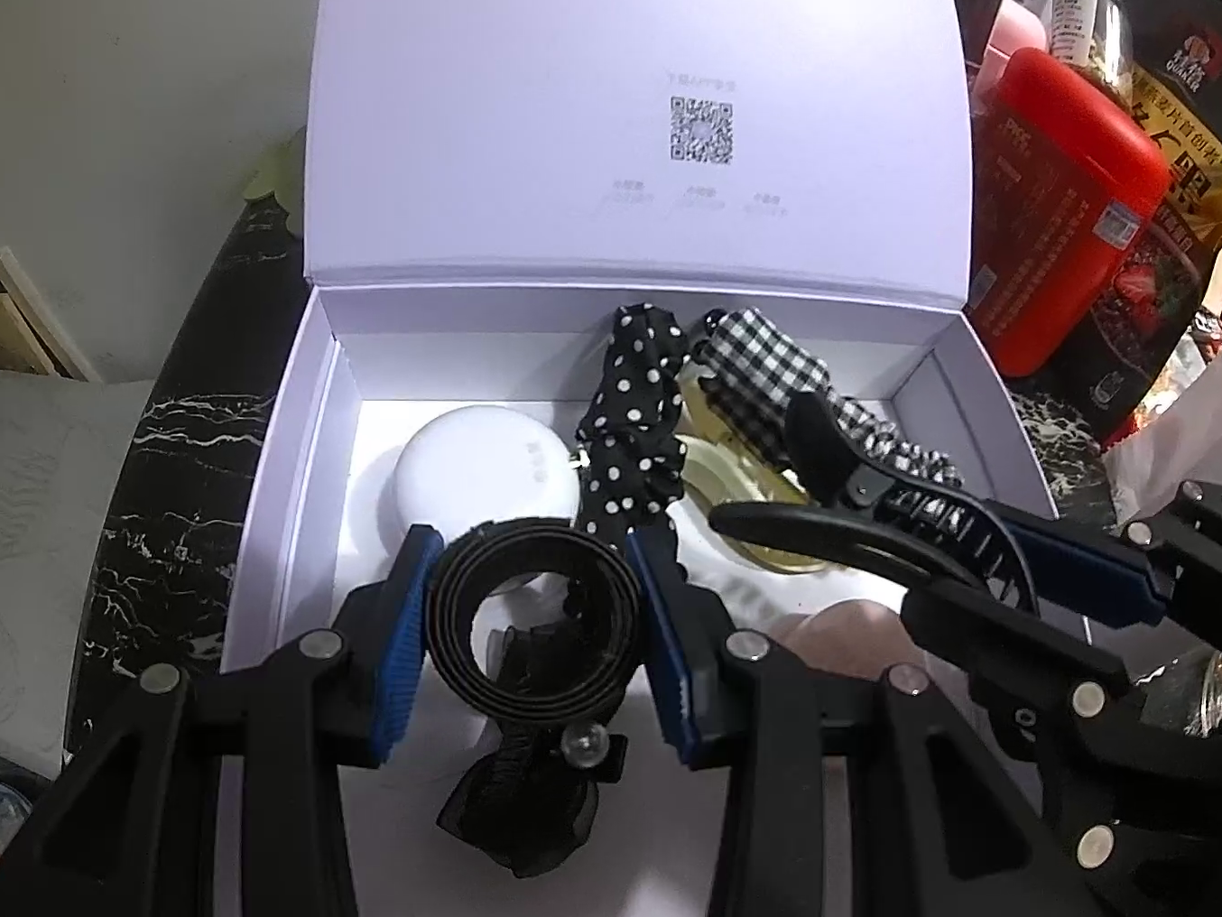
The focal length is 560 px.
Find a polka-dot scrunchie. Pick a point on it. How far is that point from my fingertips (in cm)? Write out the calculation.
Where the fingertips would meet: pixel (534, 535), depth ≈ 13.1 cm
Polka-dot scrunchie: pixel (625, 433), depth ≈ 14.1 cm
Forward = object depth − fingertip depth = 14.1 − 13.1 = 1.0 cm
Right of the fingertips ≈ 2.4 cm
Down from the fingertips ≈ -2.4 cm
Total distance = √(forward² + right² + down²) = √(1.0² + 2.4² + (-2.4)²) = 3.5 cm
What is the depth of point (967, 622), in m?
0.07
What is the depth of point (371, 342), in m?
0.17
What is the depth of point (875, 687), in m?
0.07
